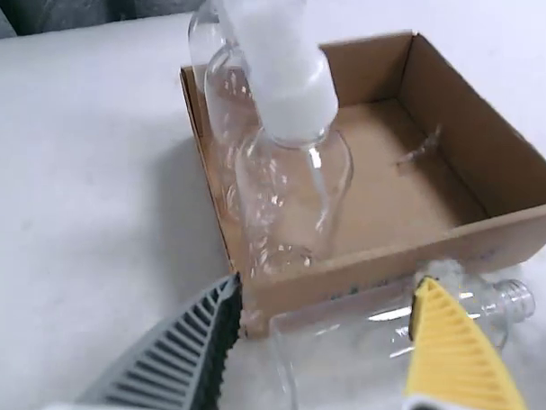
Where along the depth axis is the spot at (x=17, y=197), counting from the camera? Use cm. Answer: The camera sees the spot at (x=17, y=197) at a depth of 24.7 centimetres.
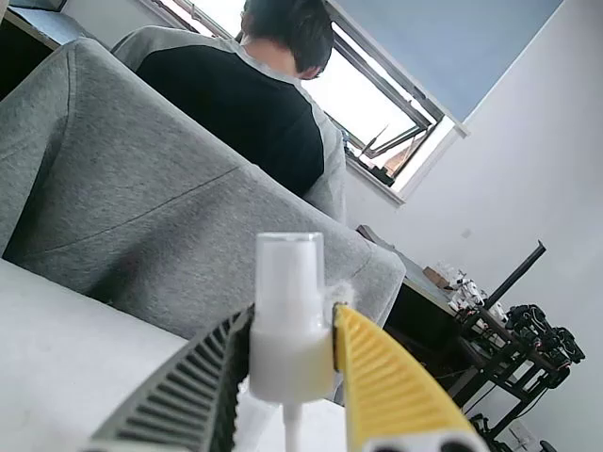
Where along the depth axis is the spot at (x=444, y=427), counting from the camera? Use cm. Answer: The camera sees the spot at (x=444, y=427) at a depth of 7.8 centimetres.
